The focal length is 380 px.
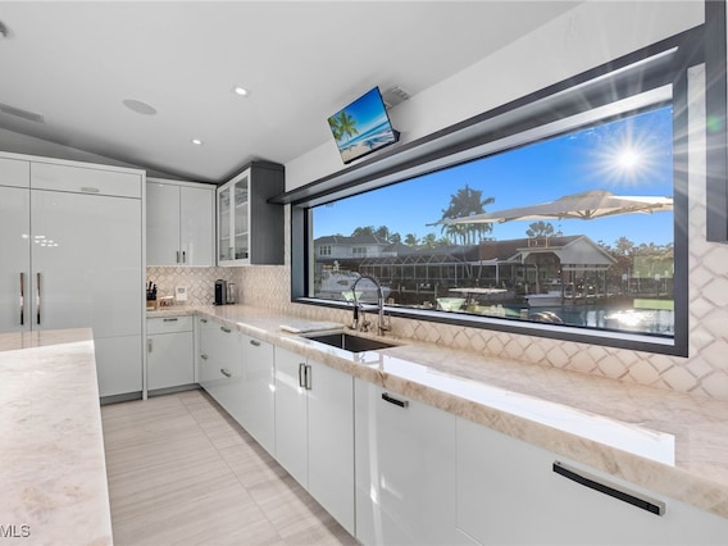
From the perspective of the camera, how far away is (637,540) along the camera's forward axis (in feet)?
2.93

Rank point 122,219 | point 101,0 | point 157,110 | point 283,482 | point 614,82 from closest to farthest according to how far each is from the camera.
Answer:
1. point 614,82
2. point 101,0
3. point 283,482
4. point 157,110
5. point 122,219

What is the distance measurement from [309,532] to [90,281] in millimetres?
3082

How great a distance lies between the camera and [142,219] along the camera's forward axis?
3.77 metres

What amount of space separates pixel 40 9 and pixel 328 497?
3.06 metres

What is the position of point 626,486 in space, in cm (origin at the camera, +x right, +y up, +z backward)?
(62, -50, -91)

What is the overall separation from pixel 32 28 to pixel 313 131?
1773mm

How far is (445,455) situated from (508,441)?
272 mm

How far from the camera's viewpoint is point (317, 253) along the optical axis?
3630mm

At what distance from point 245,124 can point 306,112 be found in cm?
66

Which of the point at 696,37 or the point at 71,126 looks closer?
the point at 696,37

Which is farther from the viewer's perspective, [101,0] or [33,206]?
[33,206]

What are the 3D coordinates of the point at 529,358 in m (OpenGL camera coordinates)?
(0.74, -0.38, -1.70)

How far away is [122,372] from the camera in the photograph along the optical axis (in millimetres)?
3687

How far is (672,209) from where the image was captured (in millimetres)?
1415

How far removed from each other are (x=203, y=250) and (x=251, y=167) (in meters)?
1.37

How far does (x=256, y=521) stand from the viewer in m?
2.02

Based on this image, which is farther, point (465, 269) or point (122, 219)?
point (122, 219)

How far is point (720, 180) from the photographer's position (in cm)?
90

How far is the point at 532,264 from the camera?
1.91m

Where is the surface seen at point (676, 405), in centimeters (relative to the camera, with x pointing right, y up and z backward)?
(94, -40, -117)

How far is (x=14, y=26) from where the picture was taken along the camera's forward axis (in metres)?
2.16

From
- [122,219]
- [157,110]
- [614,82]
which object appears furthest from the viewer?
[122,219]
